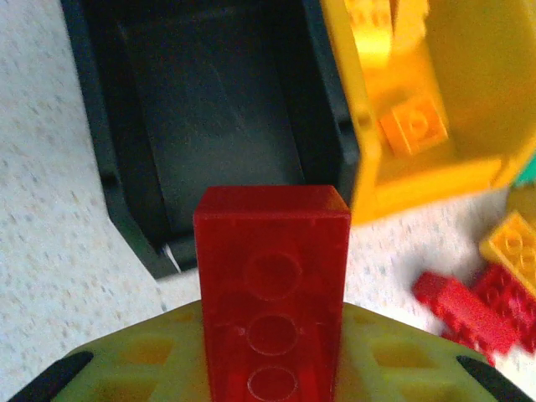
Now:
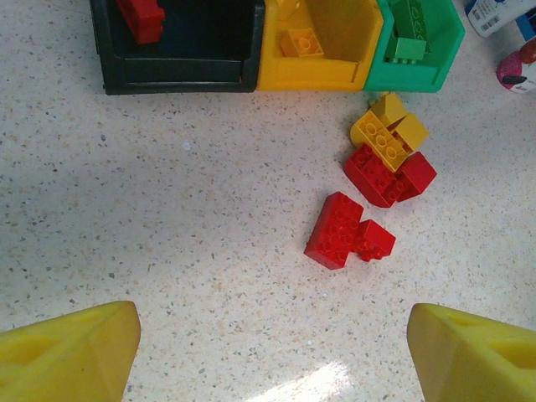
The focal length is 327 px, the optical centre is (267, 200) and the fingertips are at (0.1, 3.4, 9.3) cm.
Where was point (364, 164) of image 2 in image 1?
[497, 299]
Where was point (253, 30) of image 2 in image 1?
[340, 183]
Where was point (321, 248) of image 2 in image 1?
out of view
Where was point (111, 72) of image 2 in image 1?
[159, 267]
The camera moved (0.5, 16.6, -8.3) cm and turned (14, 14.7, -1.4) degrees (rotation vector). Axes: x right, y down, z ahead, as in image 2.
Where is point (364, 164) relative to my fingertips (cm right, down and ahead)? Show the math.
Match in image 1: (497, 299)
Lens distortion: small
With the camera's turn undone = (497, 299) rotated by (-14, -14.7, 1.4) degrees = (402, 379)
Parallax in y = 379 − 164 = 215 px
Pixels from centre = 379 − 200 = 179 px
Depth = (focal length × move down − pixels from centre × move ahead) ÷ parallax = (327 × 16.6 − 179 × (-8.3)) ÷ 215 = (5428.2 − (-1485.7)) ÷ 215 = 6913.9 ÷ 215 = 32.2 cm
Right of the camera = (x − centre x) × depth ÷ focal length = (364 − 267) × 32.2 ÷ 327 = 9.6 cm
Down from the camera = (y − centre y) × depth ÷ focal length = (164 − 200) × 32.2 ÷ 327 = -3.5 cm
From the fingertips = (right, down, depth) − fingertips = (9.6, -3.5, 32.2) − (0.1, 3.4, 9.3) = (9.5, -6.9, 22.9) cm
Between the fingers? no
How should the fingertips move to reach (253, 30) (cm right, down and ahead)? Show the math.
Match in image 1: (340, 183)
Lens distortion: small
With the camera's turn undone = (340, 183) rotated by (-14, -14.7, 1.4) degrees = (254, 264)
Parallax in y = 264 − 30 = 234 px
Pixels from centre = 264 − 200 = 64 px
Depth = (focal length × move down − pixels from centre × move ahead) ÷ parallax = (327 × 16.6 − 64 × (-8.3)) ÷ 234 = (5428.2 − (-531.2)) ÷ 234 = 5959.4 ÷ 234 = 25.5 cm
Right of the camera = (x − centre x) × depth ÷ focal length = (253 − 267) × 25.5 ÷ 327 = -1.1 cm
Down from the camera = (y − centre y) × depth ÷ focal length = (30 − 200) × 25.5 ÷ 327 = -13.3 cm
From the fingertips = (right, down, depth) − fingertips = (-1.1, -13.3, 25.5) − (0.1, 3.4, 9.3) = (-1.2, -16.7, 16.2) cm
Between the fingers? no
